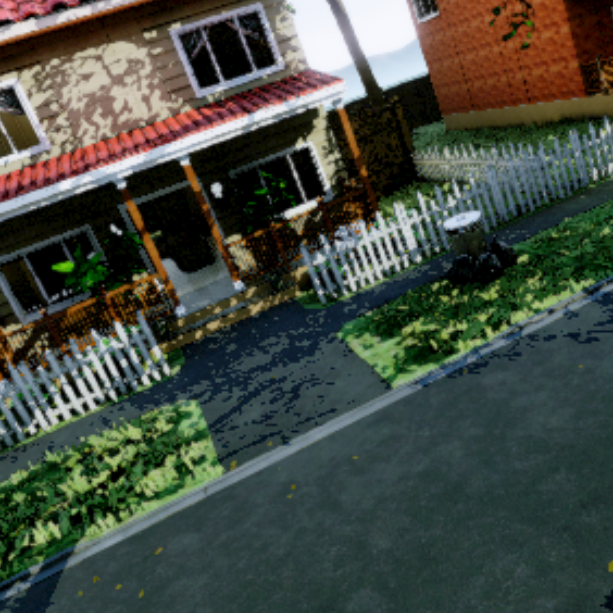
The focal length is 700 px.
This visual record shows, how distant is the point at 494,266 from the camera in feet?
34.6

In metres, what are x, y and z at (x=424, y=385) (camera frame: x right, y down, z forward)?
(1.51, 0.99, 8.55)

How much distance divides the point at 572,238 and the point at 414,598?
7738 millimetres

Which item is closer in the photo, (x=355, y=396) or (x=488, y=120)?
(x=355, y=396)

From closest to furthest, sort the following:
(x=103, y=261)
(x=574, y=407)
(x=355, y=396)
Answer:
(x=574, y=407) < (x=355, y=396) < (x=103, y=261)

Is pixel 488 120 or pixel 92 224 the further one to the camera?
pixel 488 120

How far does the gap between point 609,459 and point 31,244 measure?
40.7 feet

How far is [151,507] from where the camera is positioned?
8.37 m

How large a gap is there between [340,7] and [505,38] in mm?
21019

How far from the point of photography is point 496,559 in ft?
17.2

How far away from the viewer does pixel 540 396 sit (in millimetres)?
7179

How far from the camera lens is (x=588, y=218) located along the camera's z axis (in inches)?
464

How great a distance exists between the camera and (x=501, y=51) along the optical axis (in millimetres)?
22359

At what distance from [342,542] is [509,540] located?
5.20 ft

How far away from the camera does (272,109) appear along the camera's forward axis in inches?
533

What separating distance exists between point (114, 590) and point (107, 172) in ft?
26.1

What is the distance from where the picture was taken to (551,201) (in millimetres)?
13624

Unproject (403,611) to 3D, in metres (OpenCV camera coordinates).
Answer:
(0.75, 2.29, 5.18)

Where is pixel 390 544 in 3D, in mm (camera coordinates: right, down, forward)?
(751, 2050, 5971)

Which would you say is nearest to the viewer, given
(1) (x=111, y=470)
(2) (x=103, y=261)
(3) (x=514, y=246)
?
(1) (x=111, y=470)

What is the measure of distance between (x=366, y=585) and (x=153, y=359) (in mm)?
8427

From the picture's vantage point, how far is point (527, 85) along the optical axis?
2174 cm

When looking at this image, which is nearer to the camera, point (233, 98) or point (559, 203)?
point (559, 203)
